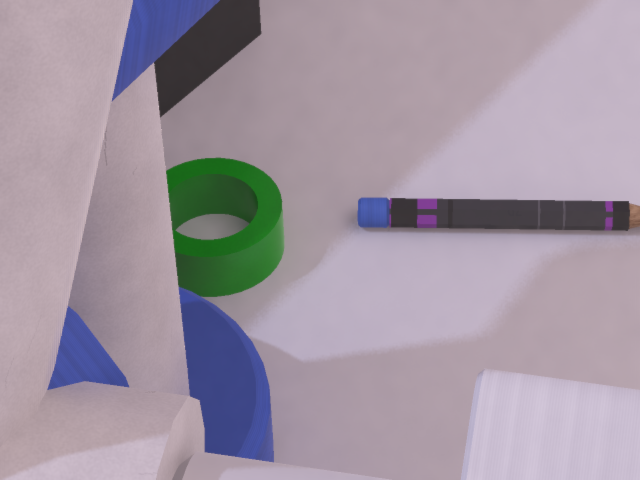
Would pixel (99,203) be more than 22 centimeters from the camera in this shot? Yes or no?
yes
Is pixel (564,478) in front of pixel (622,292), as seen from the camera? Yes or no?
yes
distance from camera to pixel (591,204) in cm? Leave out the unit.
73.2
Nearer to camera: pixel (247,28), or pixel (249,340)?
pixel (249,340)
